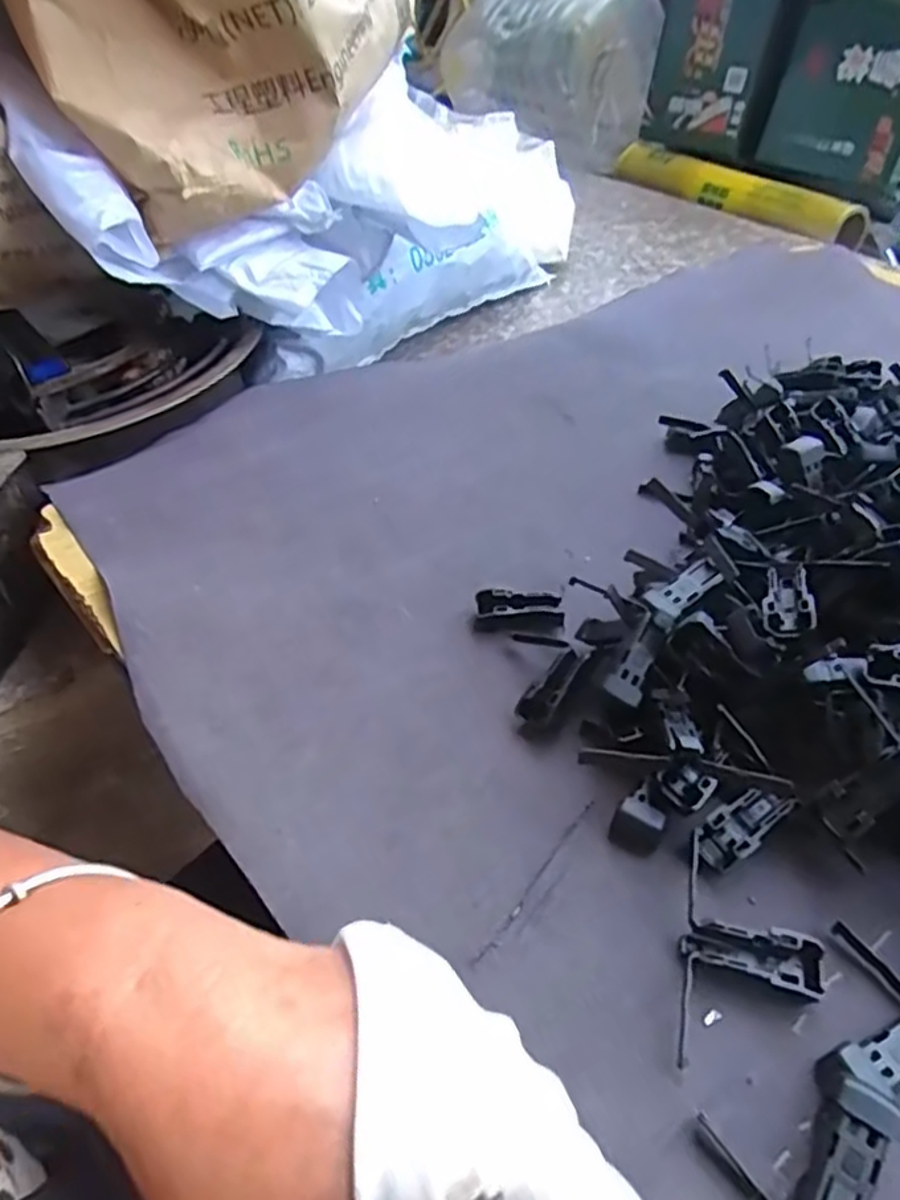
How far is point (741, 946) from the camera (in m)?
0.284
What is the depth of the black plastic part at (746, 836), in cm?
32.6
